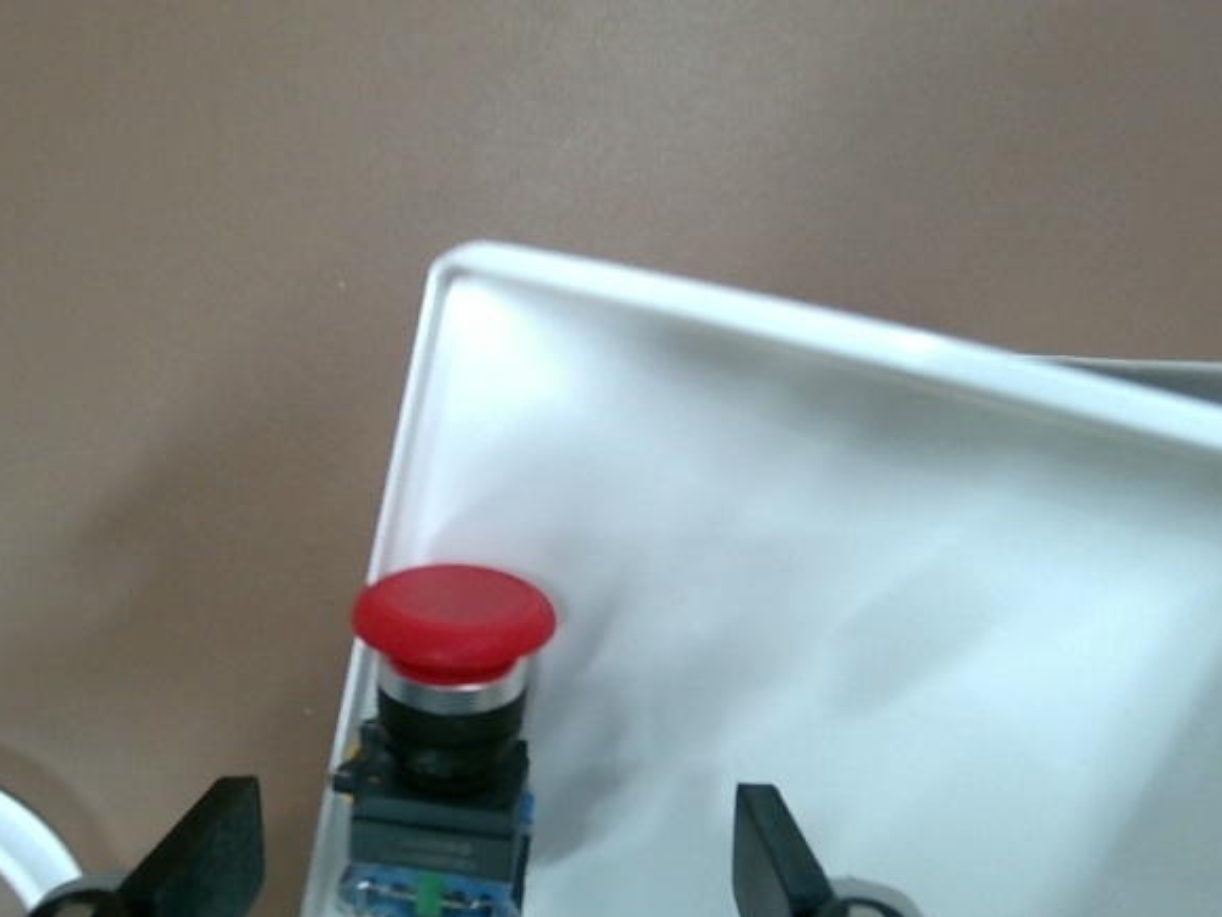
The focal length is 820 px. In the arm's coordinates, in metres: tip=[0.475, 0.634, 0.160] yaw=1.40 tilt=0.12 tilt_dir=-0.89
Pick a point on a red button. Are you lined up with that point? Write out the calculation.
Red button: at (440, 783)
Where the gripper would land: (519, 744)
Gap right in the image ≈ -0.016 m
Gap up in the image ≈ -0.004 m
Image right, in the arm's axes = (cos(yaw), sin(yaw)) = (cos(1.40), sin(1.40)) = (0.170, 0.985)
Image up, in the arm's axes = (-sin(yaw), cos(yaw)) = (-0.985, 0.170)
Move = gap right × image right + gap up × image up = -0.016 × (0.170, 0.985) + (-0.004) × (-0.985, 0.170) = (0.001, -0.016) m
Target = tip + move = (0.475, 0.634) + (0.001, -0.016) = (0.476, 0.618) m
Distance to move = √(0.001² + (-0.016)²) = 0.016 m
Lined up (within 0.02 m)? 0.016 < 0.02, so yes
